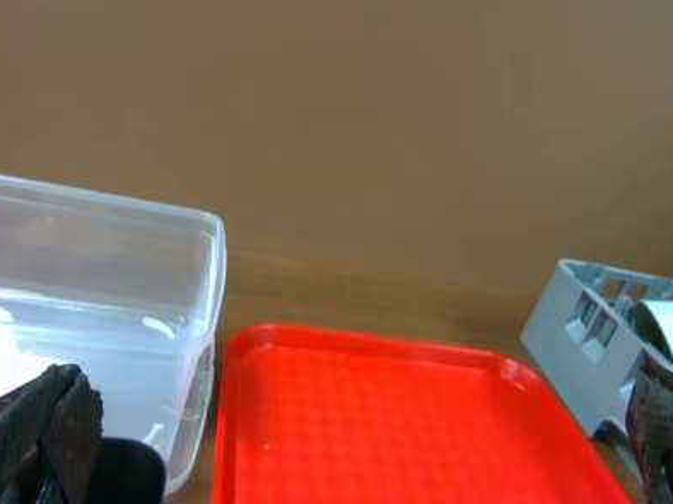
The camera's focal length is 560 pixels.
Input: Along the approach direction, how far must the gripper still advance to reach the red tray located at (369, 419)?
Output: 24.0 cm forward.
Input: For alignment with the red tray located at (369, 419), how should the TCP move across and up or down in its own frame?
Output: 0.4 cm right, then 27.1 cm down.
